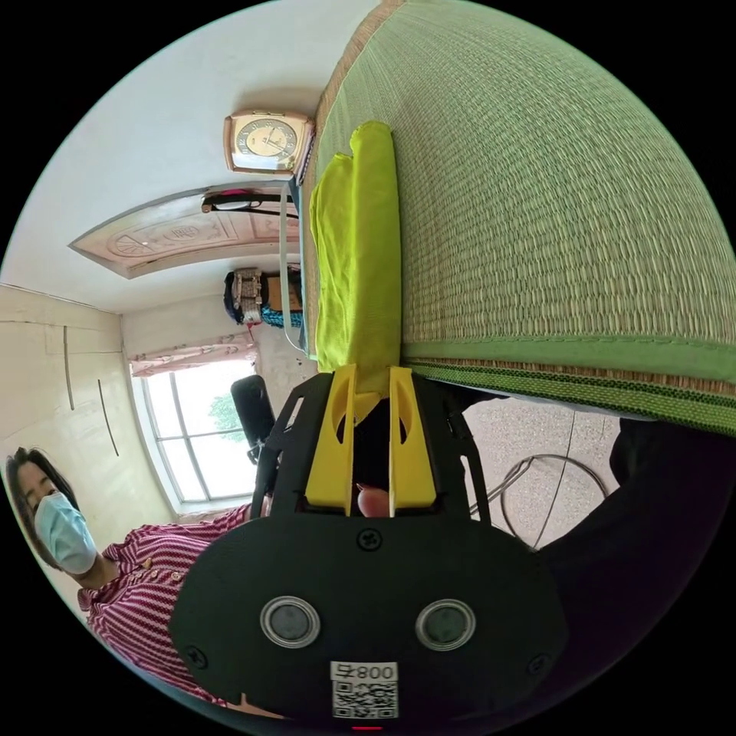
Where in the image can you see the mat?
(552, 192)

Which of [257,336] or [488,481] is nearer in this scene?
[488,481]

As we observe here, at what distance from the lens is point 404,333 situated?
0.627 feet

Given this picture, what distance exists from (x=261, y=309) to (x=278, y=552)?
2274 mm

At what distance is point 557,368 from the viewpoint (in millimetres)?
77

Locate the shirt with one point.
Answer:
(360, 253)

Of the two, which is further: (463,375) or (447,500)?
(463,375)

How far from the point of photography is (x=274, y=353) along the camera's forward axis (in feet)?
8.47

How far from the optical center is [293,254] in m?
1.70

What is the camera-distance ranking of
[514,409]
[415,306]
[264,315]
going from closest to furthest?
1. [415,306]
2. [514,409]
3. [264,315]

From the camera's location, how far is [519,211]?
0.08 metres

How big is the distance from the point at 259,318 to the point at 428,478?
8.136ft

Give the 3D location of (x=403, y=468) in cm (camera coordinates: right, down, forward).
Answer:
(1.1, 3.2, 6.8)

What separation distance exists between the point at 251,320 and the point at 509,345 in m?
2.44

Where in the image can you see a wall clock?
(268,142)

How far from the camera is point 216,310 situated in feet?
7.27

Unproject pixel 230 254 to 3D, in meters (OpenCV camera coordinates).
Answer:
(-1.230, -1.037, 1.469)

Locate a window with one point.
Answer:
[199, 429]

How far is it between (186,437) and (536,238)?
12.228 feet

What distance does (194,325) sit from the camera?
2.12m

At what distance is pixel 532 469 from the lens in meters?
0.51
